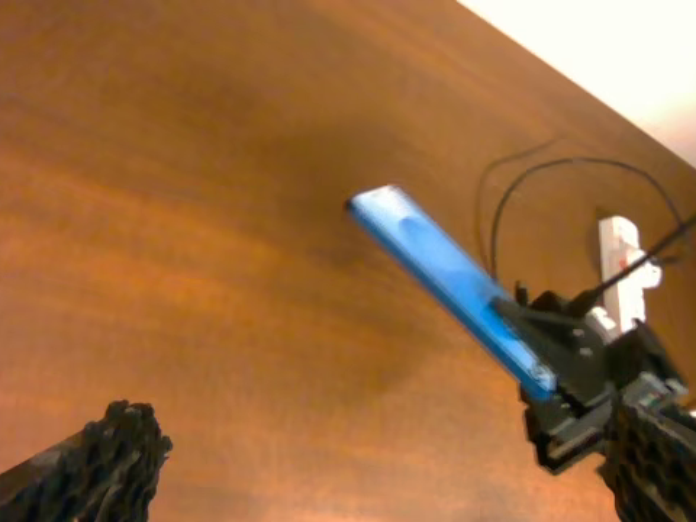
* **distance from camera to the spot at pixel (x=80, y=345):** 14.0in.
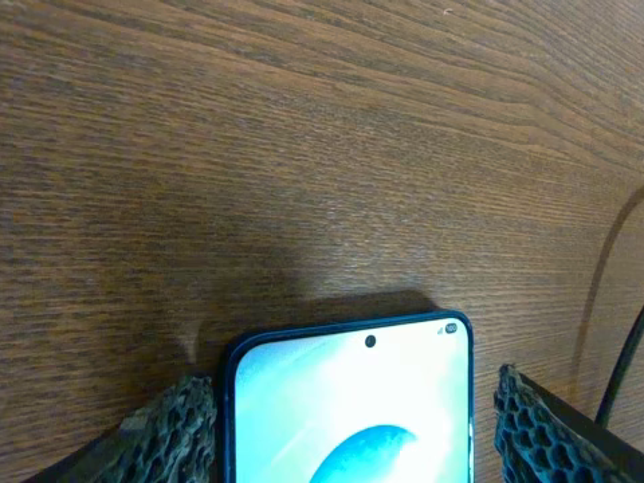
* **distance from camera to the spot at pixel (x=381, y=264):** 5.0in.
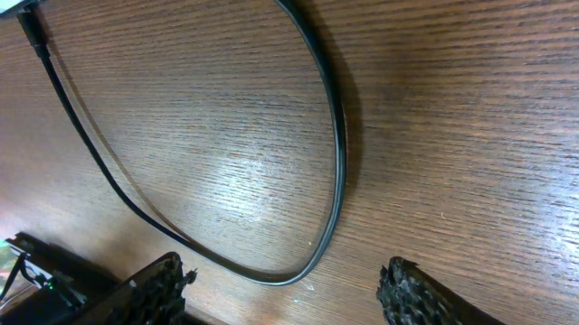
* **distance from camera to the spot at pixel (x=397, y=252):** 5.0in.
